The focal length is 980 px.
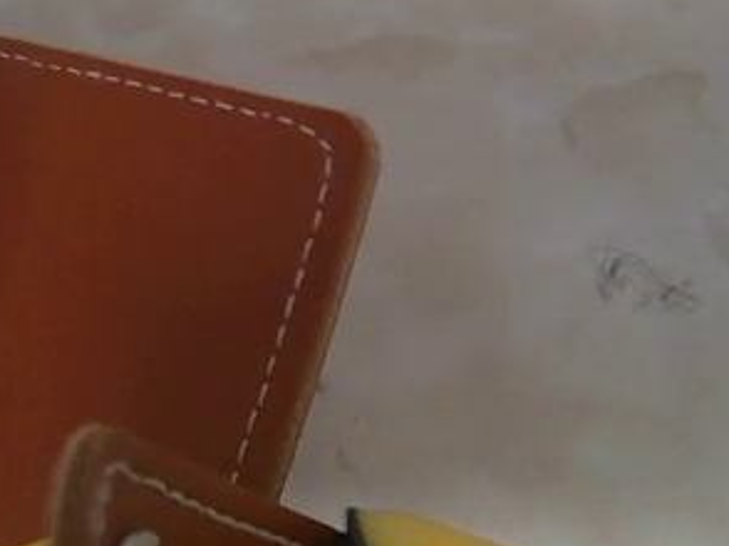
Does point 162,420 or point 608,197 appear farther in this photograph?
point 608,197

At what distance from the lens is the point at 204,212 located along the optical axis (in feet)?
0.388

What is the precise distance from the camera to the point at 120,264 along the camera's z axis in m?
0.121

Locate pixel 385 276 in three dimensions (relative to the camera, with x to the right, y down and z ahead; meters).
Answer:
(0.003, 0.000, 0.142)

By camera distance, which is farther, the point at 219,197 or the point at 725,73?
the point at 725,73

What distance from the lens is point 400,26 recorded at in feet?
0.457

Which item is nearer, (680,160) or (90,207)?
(90,207)

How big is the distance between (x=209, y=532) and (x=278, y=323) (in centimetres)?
4.4

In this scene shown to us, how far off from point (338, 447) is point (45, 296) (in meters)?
0.047

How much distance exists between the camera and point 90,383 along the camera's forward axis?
122 millimetres

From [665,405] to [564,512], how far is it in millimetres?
21

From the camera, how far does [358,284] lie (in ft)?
0.464

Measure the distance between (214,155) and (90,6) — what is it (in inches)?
1.37

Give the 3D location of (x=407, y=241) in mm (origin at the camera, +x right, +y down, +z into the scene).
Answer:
(6, -5, 142)

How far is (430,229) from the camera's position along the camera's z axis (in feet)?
0.465

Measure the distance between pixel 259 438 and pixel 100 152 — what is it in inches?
1.63

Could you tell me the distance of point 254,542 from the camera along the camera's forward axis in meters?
0.081

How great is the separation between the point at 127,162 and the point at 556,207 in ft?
0.202

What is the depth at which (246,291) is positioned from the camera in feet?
0.383

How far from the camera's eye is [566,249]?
144mm

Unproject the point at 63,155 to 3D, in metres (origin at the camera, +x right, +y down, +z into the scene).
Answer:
(-0.040, -0.015, 0.124)
